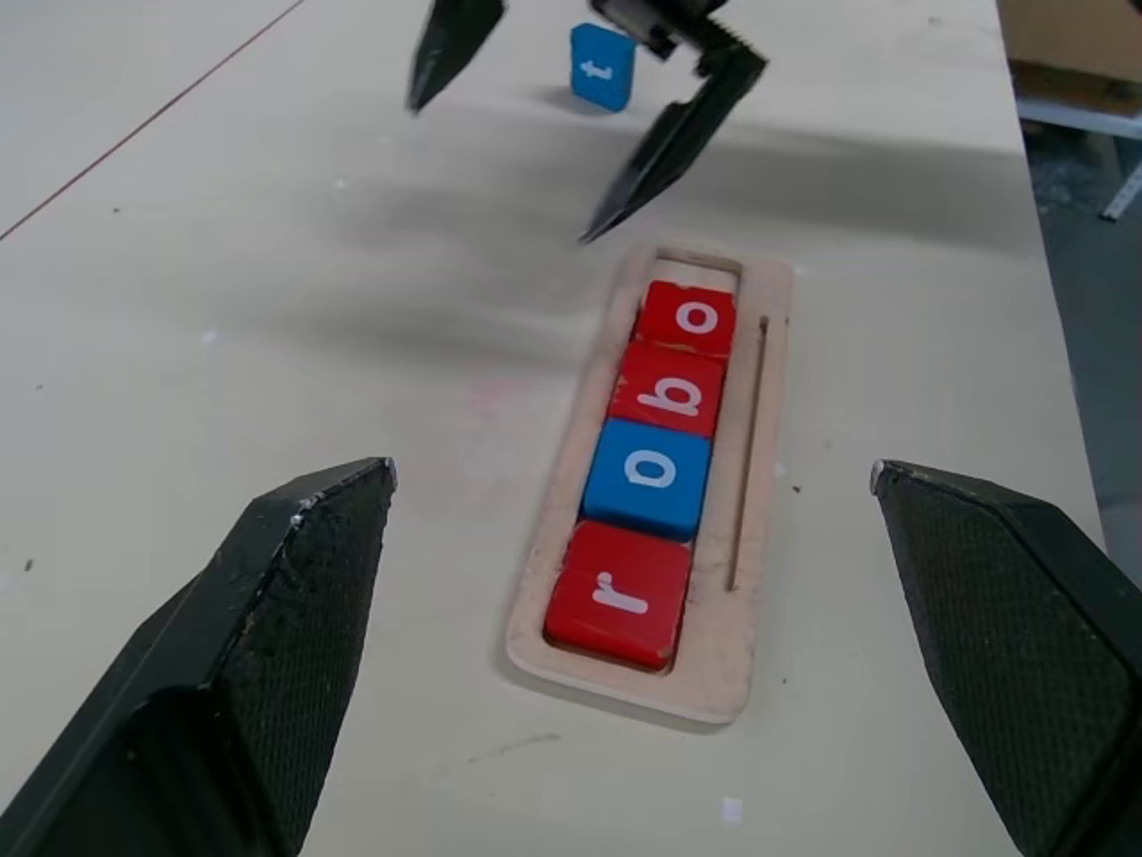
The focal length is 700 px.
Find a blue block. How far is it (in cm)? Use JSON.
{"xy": [648, 472], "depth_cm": 18.4}
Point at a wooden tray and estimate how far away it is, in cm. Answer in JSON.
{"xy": [703, 686], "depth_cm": 15.4}
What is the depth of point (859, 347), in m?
0.227
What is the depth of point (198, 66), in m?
0.299
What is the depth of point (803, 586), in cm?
17.3
